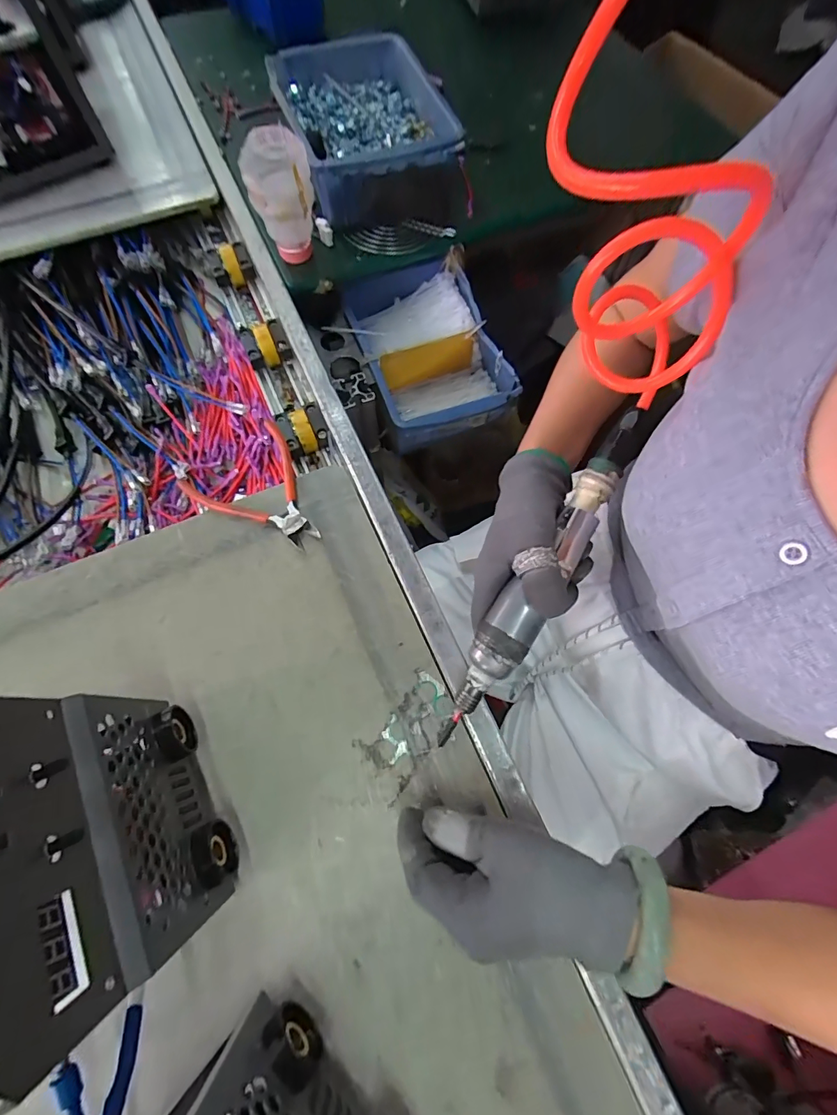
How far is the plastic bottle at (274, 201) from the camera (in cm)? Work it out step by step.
Edge pixels: (264, 125), (298, 265)
True size across the view: about 15.6 cm
Size in the image = sqrt((298 - 264)^2 + (265 - 125)^2) = 144 px
Focal length: about 440 px
Distance = focal length * true size / size in the image = 440 * 15.6 / 144 = 47.7 cm
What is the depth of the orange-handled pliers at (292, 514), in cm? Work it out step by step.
Edge pixels: (174, 470), (320, 537)
True size across the view: about 15.7 cm
Size in the image = sqrt((320 - 174)^2 + (537 - 470)^2) = 161 px
Distance = focal length * true size / size in the image = 440 * 15.7 / 161 = 42.9 cm
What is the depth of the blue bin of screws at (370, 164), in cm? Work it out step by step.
Edge pixels: (288, 126), (463, 126)
True size across the view: about 22.1 cm
Size in the image = 463 - 288 = 175 px
Distance = focal length * true size / size in the image = 440 * 22.1 / 175 = 55.6 cm
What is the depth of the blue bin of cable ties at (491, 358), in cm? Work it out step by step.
Edge pixels: (401, 269), (462, 432)
True size across the view: about 22.4 cm
Size in the image = sqrt((462 - 401)^2 + (432 - 269)^2) = 174 px
Distance = focal length * true size / size in the image = 440 * 22.4 / 174 = 56.6 cm
